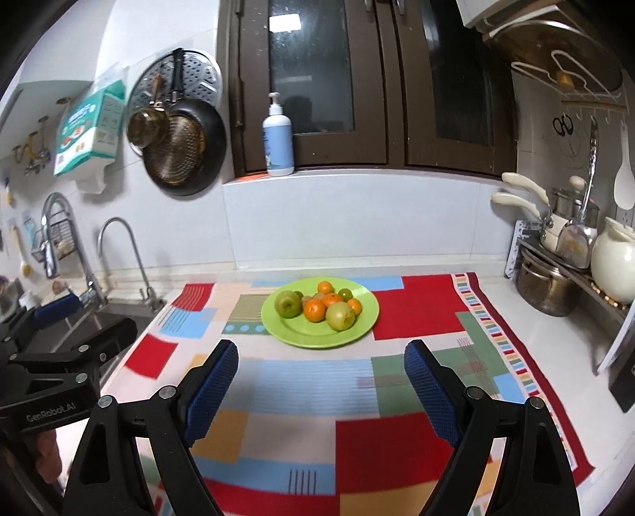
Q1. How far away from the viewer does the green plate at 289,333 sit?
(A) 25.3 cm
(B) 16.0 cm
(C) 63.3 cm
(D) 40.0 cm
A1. (D)

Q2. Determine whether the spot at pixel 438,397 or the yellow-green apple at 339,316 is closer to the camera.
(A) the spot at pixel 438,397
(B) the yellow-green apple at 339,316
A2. (A)

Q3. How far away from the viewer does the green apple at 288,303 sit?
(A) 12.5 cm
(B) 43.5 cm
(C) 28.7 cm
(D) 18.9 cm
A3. (B)

